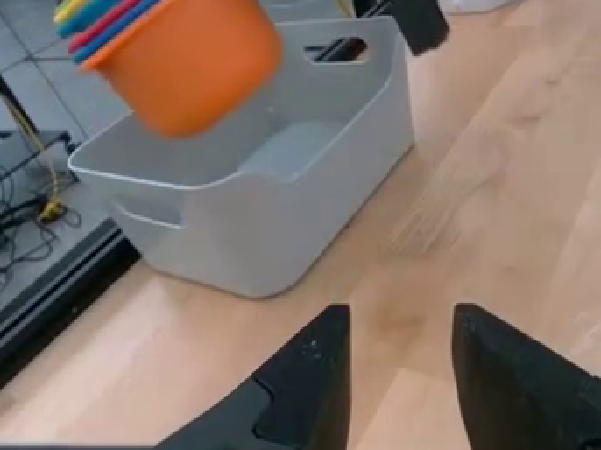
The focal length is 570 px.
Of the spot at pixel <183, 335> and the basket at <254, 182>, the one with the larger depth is the spot at pixel <183, 335>.
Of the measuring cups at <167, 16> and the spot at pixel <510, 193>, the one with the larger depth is the spot at pixel <510, 193>.
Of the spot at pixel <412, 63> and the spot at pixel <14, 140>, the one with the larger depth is the spot at pixel <14, 140>.
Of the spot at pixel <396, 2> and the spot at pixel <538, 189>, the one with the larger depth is the spot at pixel <538, 189>.
